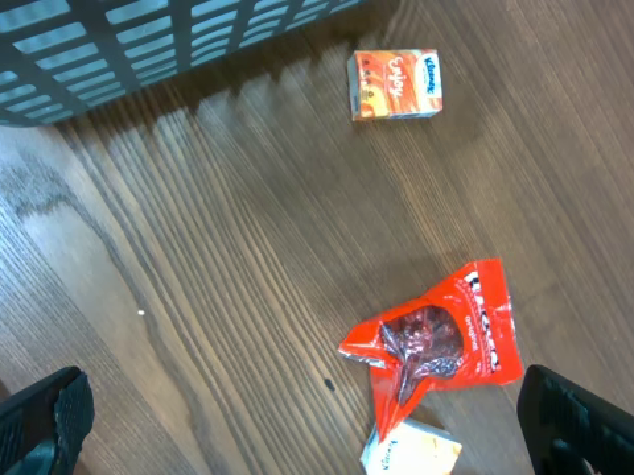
(1) How far does the red packet located at (x=444, y=335) sit to either side of the jaws?
Solution: 11.3 centimeters to the right.
(2) In this picture, how far from the camera is the red packet located at (x=444, y=335)?
Solution: About 34.5 centimeters.
